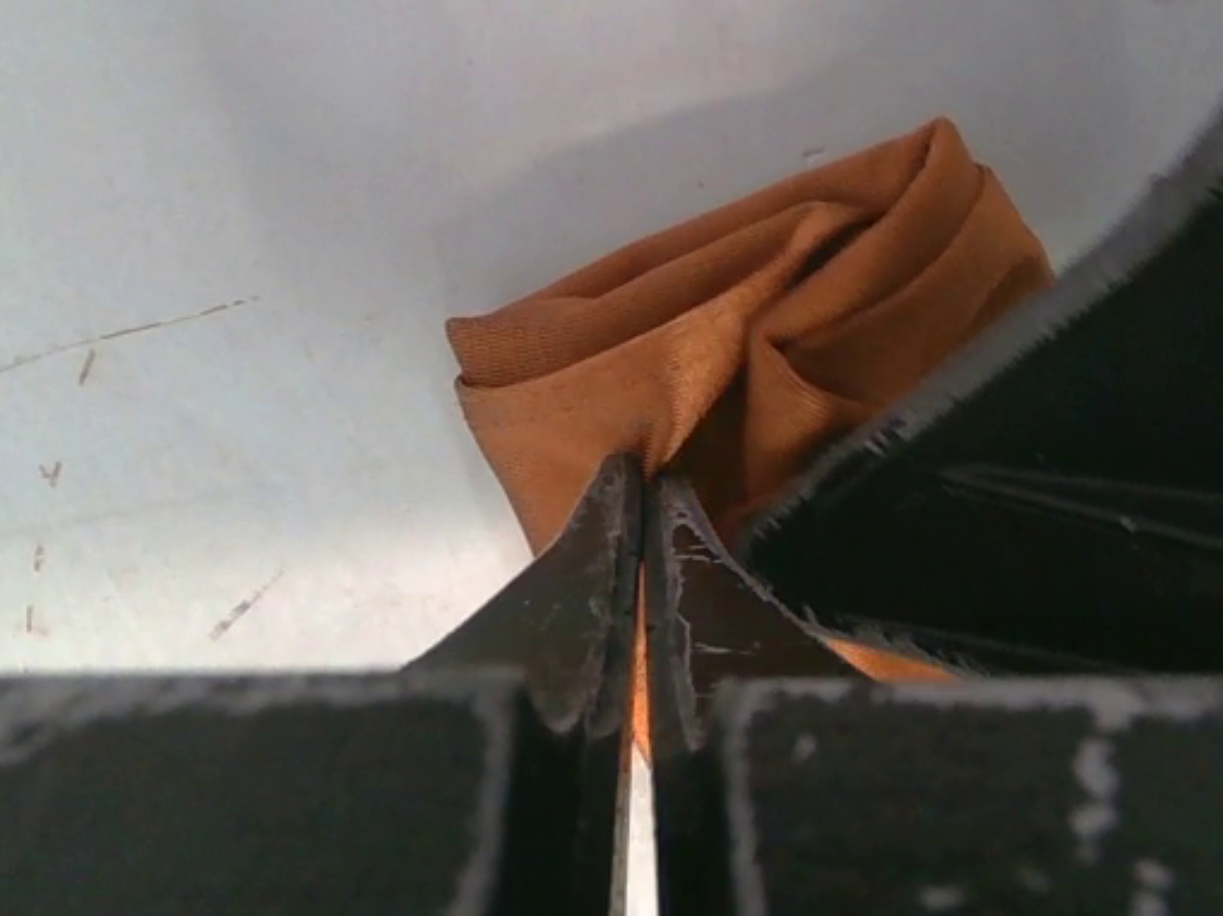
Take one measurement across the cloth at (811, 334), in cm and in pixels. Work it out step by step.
True size ≈ 9.2 cm
Edges: (493, 470), (1037, 239)
Size in the image = sqrt((1037 - 493)^2 + (470 - 239)^2) = 591 px
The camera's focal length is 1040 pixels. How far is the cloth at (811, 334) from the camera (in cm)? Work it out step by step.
Depth = focal length * true size / size in the image = 1040 * 9.2 / 591 = 16.2 cm
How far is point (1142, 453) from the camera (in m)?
0.108
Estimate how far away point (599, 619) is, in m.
0.090
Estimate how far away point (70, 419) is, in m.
0.169
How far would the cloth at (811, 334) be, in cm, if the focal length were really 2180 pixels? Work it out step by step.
Depth = focal length * true size / size in the image = 2180 * 9.2 / 591 = 33.9 cm
